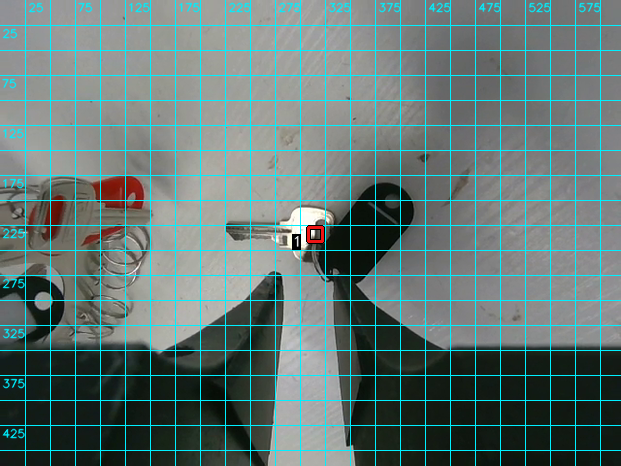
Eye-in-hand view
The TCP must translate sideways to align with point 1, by 0.3 centimetres right.
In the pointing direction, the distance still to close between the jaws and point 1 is 2.1 centimetres.
